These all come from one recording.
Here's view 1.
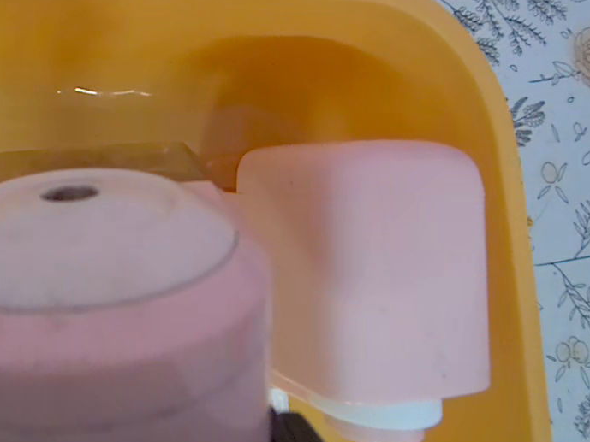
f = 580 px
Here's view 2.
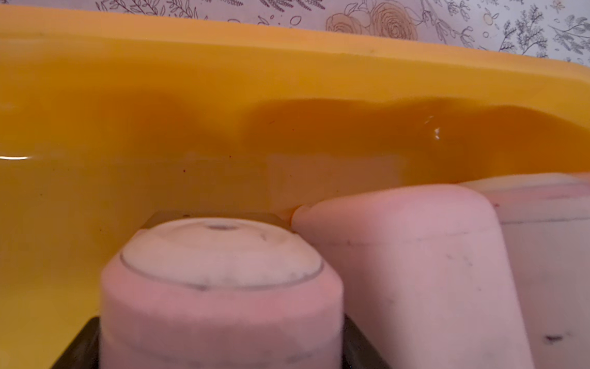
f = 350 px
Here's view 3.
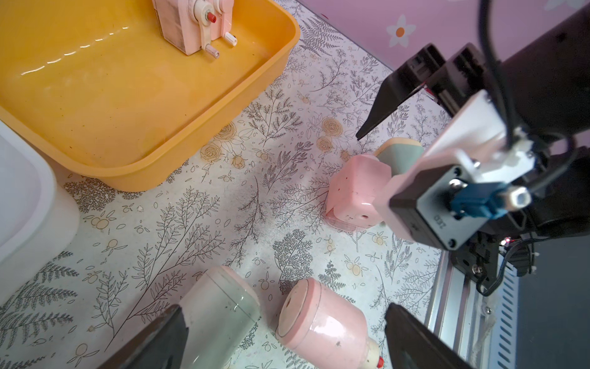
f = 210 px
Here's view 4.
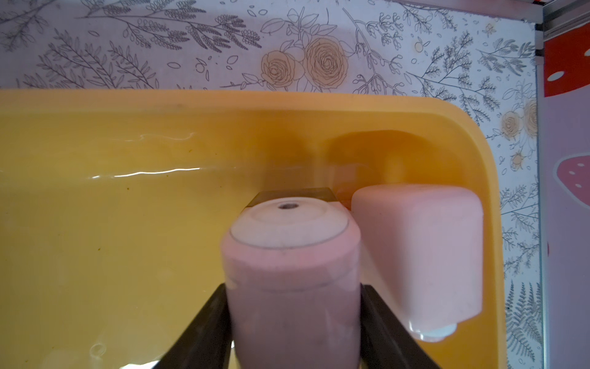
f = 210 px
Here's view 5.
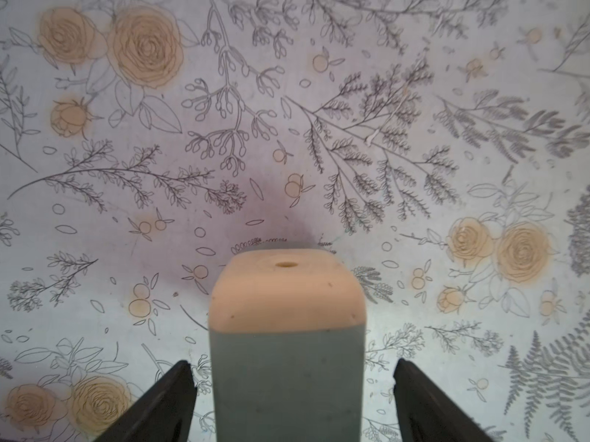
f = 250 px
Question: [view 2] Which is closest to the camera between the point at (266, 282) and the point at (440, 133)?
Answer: the point at (266, 282)

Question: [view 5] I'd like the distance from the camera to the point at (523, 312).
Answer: 16 cm

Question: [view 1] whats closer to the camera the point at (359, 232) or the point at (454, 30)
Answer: the point at (359, 232)

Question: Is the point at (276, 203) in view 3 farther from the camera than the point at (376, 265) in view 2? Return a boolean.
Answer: true

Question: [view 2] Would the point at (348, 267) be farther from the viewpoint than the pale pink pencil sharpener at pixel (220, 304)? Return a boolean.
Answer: true

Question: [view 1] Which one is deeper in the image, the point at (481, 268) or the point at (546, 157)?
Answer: the point at (546, 157)

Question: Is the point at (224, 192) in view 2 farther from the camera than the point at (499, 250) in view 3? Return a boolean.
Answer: false

